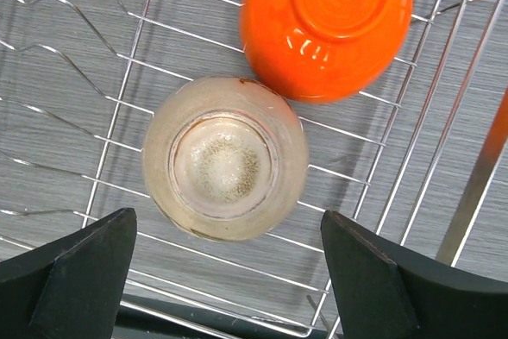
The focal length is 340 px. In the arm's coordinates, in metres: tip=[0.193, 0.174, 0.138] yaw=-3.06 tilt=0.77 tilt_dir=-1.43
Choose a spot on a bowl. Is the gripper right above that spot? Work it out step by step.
Bowl: pixel (322, 30)
Going straight down, the gripper lands at: (231, 202)
Offset right in the picture ≈ 0.048 m
Offset up in the picture ≈ 0.092 m
Picture right, in the arm's axes = (cos(yaw), sin(yaw)) = (cos(-3.06), sin(-3.06)) = (-0.997, -0.082)
Picture up, in the arm's axes = (-sin(yaw), cos(yaw)) = (0.082, -0.997)
Move = offset right · picture right + offset up · picture up = 0.048 · (-0.997, -0.082) + 0.092 · (0.082, -0.997) = (-0.040, -0.096) m
Goal = tip + move = (0.193, 0.174) + (-0.040, -0.096) = (0.153, 0.078) m
Length of the move = √((-0.040)² + (-0.096)²) = 0.104 m
Lined up (within 0.02 m)? 0.104 ≥ 0.02, so no
